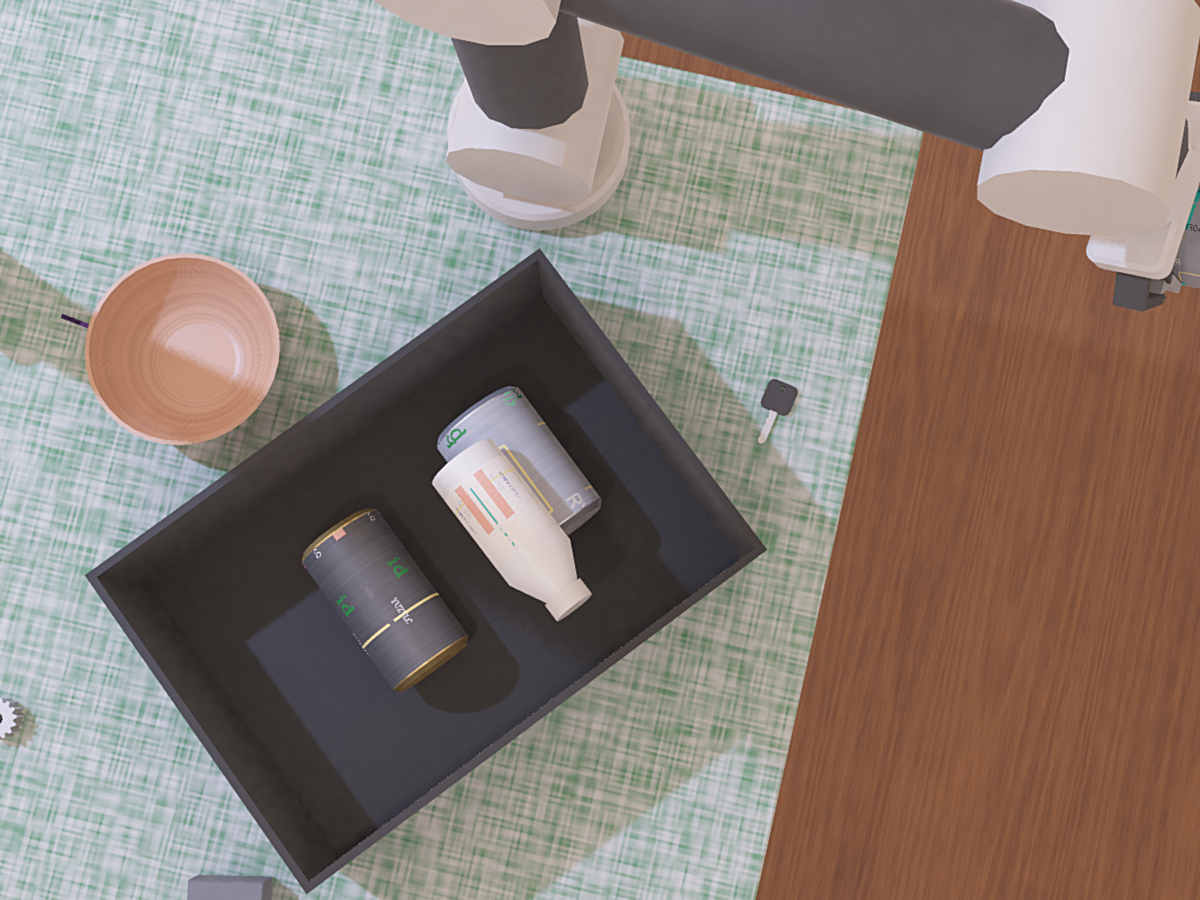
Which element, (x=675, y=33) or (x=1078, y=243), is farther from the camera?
(x=1078, y=243)

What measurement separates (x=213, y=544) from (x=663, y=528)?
33.8cm

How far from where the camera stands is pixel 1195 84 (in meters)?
2.21

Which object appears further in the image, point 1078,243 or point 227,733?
point 1078,243

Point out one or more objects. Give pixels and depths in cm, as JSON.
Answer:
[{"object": "can", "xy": [384, 598], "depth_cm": 110.6}, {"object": "bottle", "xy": [512, 526], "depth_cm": 105.5}]

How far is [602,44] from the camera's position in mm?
1096

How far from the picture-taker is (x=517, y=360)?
3.923 ft

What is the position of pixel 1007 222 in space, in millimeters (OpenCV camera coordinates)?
(565, -316, 2178)

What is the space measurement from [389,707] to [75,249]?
16.85 inches

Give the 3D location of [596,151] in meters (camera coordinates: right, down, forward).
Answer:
(-0.002, -0.211, 1.110)

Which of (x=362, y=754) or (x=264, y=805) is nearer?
(x=264, y=805)

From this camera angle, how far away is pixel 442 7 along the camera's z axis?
84.0 cm

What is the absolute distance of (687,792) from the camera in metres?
1.16

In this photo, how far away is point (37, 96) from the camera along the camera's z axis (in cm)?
122.6

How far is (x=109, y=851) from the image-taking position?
115.1 centimetres

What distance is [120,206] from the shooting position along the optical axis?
1215 millimetres

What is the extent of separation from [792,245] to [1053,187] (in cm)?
36.7

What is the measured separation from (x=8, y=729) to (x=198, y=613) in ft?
0.52
